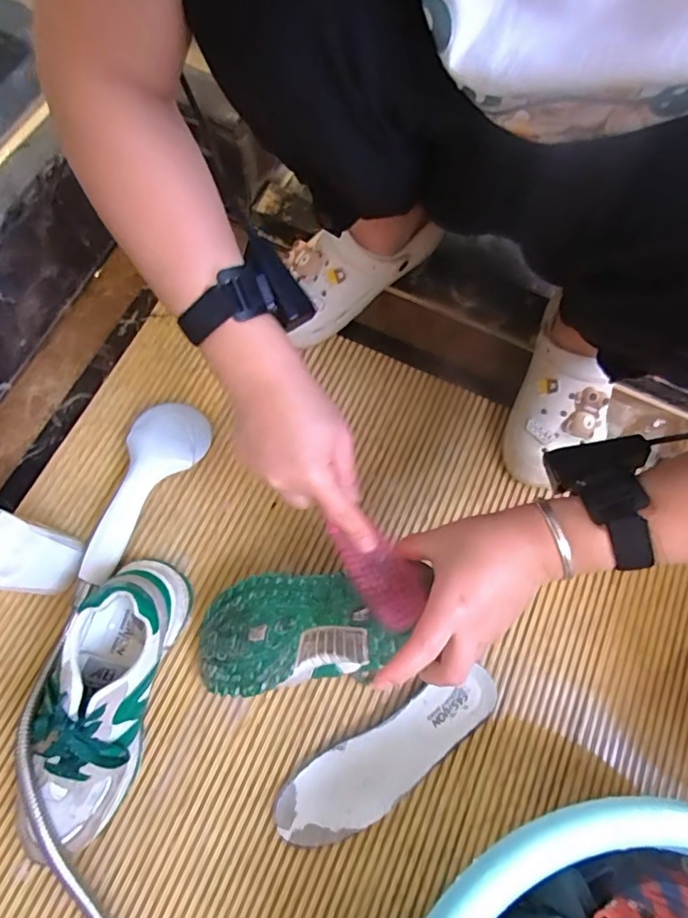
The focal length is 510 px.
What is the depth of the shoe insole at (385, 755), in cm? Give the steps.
Edge pixels: (277, 833), (497, 693)
Actual size parallel to the image plane ≈ 24.7 cm
Size in the image = sqrt((497 - 277)^2 + (833 - 693)^2) = 261 px
Depth = focal length * actual size / size in the image = 510 * 24.7 / 261 = 48.3 cm
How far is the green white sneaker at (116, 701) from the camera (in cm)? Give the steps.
Edge pixels: (157, 561), (62, 849)
Actual size parallel to the image plane ≈ 26.5 cm
Size in the image = sqrt((157 - 62)^2 + (849 - 561)^2) = 303 px
Depth = focal length * actual size / size in the image = 510 * 26.5 / 303 = 44.6 cm
